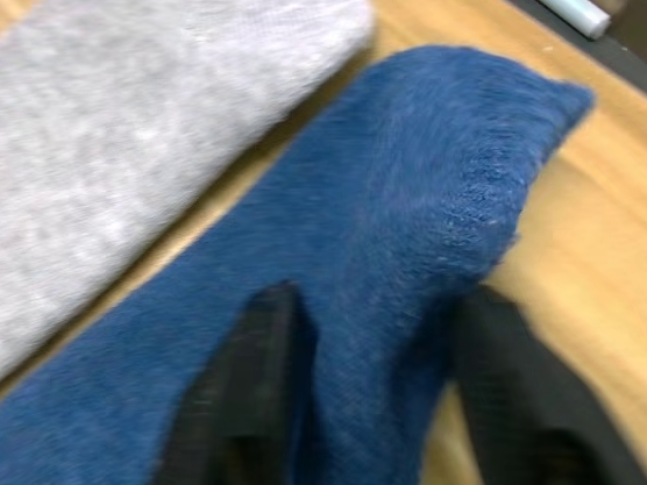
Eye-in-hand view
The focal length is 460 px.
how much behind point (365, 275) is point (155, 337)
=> Approximately 2.0 cm.
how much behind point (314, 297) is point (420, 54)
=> Approximately 2.3 cm.
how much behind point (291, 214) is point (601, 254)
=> Approximately 2.6 cm.
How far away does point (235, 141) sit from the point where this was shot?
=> Approximately 13.6 cm.
